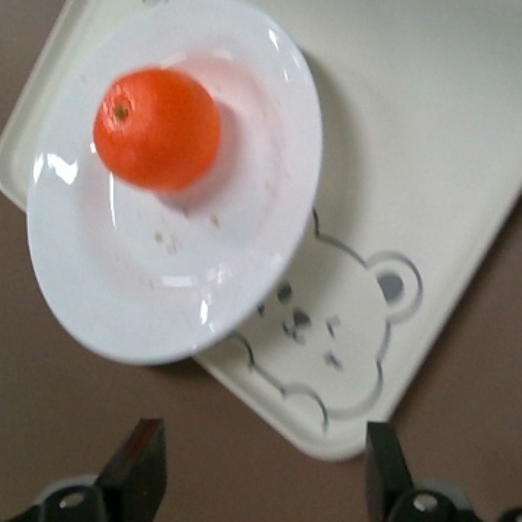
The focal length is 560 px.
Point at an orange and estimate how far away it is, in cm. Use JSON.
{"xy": [157, 122], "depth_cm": 30.5}
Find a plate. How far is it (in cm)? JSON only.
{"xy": [147, 275], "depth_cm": 37.0}
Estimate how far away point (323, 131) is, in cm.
32.9
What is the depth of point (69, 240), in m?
0.390
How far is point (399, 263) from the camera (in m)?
0.294
